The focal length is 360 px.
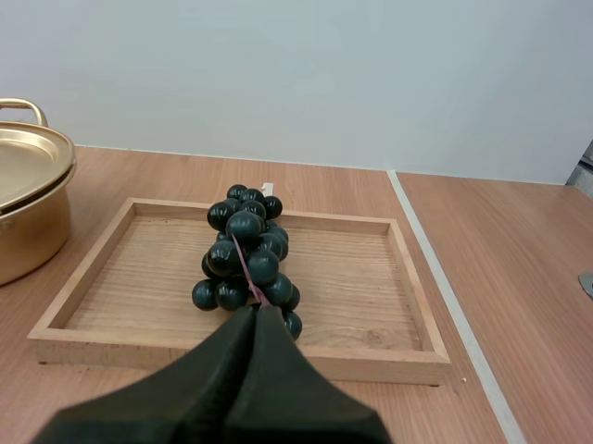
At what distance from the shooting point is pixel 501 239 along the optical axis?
0.387m

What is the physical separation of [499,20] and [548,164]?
0.215 metres

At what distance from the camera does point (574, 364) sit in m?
0.264

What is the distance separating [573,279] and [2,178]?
19.50 inches

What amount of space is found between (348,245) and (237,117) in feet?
0.745

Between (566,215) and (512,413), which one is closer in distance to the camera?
(512,413)

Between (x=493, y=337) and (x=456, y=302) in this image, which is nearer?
(x=493, y=337)

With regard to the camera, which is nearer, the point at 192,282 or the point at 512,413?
the point at 512,413

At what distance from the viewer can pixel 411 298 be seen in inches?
10.97

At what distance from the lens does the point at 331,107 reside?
0.444 meters

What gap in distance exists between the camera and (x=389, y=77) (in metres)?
0.423

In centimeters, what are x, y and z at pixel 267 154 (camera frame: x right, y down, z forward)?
(-4.2, -9.6, 47.9)

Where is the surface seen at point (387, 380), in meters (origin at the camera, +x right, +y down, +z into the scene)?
(0.059, 0.103, 0.236)

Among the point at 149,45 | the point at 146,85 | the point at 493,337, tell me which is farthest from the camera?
the point at 146,85

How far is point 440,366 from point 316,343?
0.268 feet

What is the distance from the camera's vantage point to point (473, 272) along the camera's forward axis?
0.338 meters

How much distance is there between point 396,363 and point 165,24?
0.402m

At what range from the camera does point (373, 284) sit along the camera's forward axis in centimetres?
30.0

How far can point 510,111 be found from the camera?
448 mm

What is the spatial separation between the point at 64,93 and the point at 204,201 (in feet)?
0.743

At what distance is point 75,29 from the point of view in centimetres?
38.8

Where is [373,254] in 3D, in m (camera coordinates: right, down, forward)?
(0.069, 0.027, 0.331)

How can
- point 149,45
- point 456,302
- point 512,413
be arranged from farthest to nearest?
point 149,45 > point 456,302 > point 512,413
